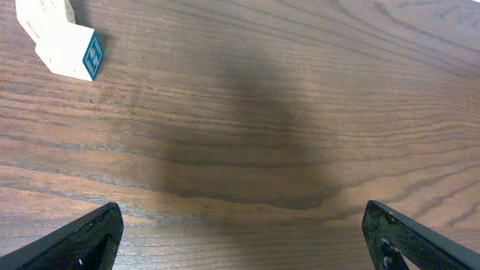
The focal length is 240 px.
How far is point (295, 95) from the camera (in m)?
0.249
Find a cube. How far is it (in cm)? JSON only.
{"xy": [69, 49], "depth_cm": 17.2}
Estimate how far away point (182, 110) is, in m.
0.212
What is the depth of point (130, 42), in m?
0.219
